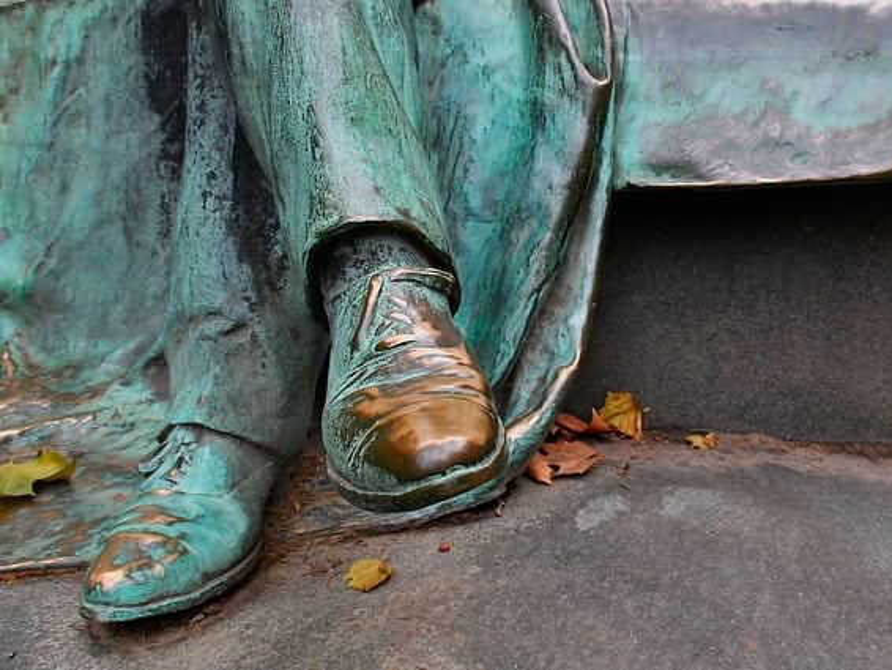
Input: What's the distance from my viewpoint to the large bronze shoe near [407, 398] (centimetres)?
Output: 106.9 centimetres
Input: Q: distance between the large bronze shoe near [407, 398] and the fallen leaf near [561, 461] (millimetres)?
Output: 460 millimetres
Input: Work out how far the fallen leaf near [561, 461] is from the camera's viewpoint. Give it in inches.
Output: 58.9 inches
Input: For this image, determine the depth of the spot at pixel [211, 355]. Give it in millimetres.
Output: 1405 millimetres
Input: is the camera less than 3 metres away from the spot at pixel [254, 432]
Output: Yes
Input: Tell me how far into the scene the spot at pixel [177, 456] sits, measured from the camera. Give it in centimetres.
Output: 135.1 centimetres
